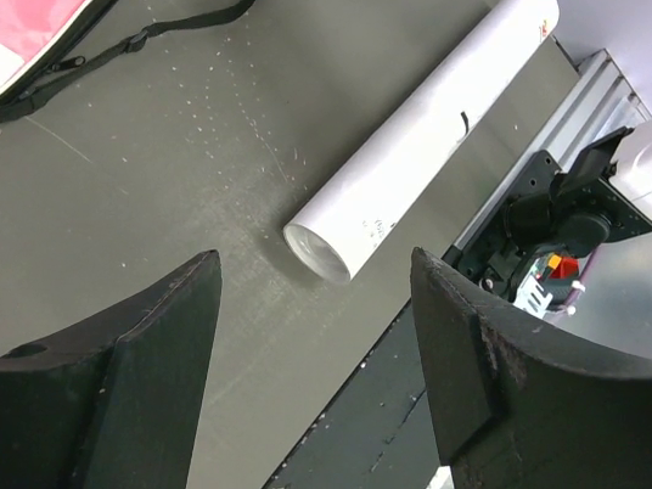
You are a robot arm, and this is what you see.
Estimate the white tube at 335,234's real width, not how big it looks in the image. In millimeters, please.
61 mm.

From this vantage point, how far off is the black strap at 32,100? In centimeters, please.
32.3 cm.

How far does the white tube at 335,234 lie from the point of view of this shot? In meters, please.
0.349 m.

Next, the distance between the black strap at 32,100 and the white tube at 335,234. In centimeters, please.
23.0 cm.

